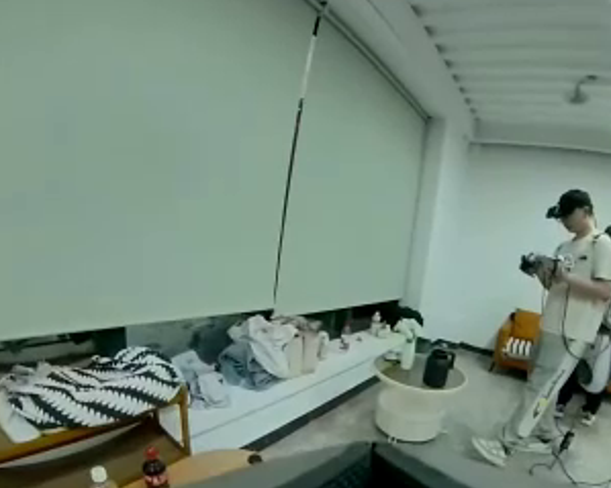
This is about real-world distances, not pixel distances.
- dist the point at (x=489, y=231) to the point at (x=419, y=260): 1.13 meters
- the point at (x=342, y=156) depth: 2.03 meters
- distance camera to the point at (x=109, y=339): 1.21 meters
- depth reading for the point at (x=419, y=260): 2.91 meters
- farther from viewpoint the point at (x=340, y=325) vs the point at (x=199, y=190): The point at (x=340, y=325)
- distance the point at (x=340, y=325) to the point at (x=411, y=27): 2.25 meters
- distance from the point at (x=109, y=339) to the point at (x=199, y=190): 0.73 meters
